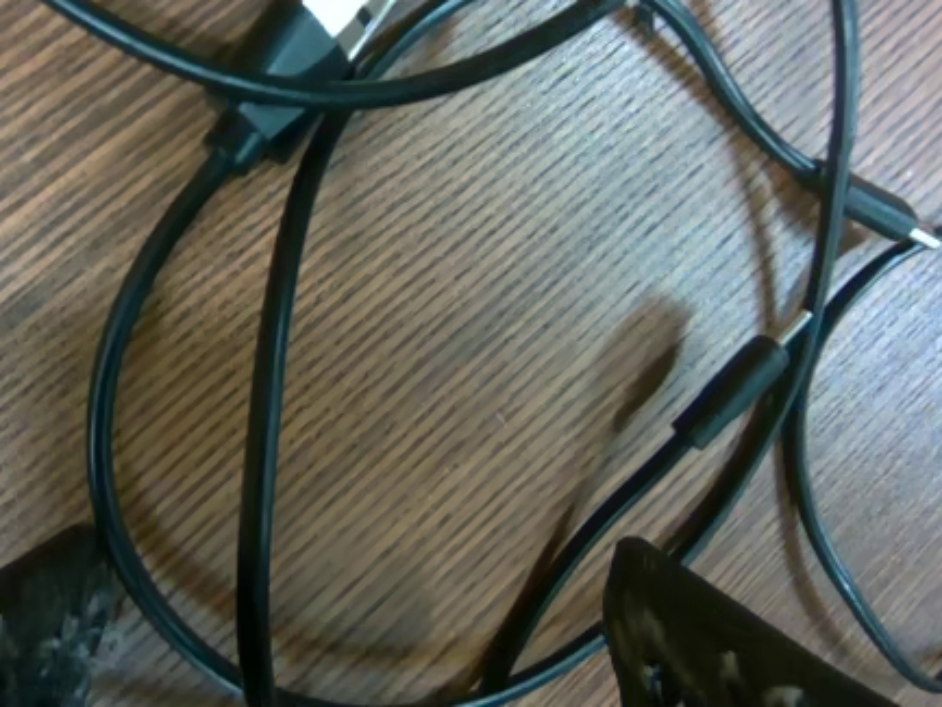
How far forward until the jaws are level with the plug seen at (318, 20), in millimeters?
32 millimeters

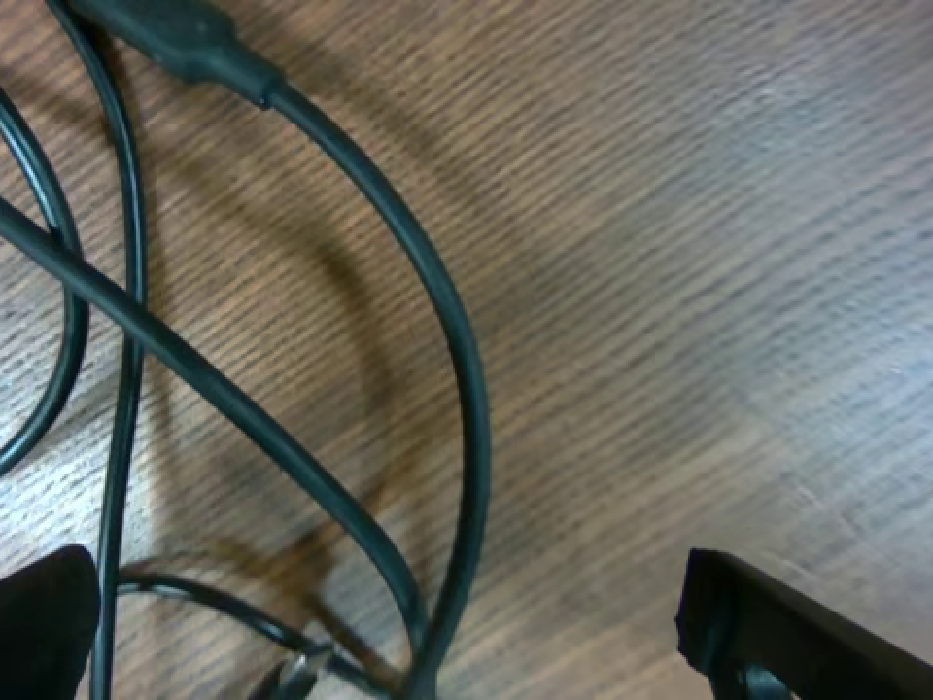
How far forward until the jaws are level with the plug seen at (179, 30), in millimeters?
34 millimeters

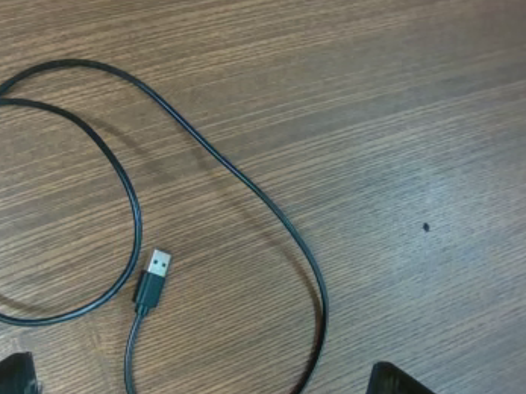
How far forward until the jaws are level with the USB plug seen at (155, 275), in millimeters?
143 millimeters

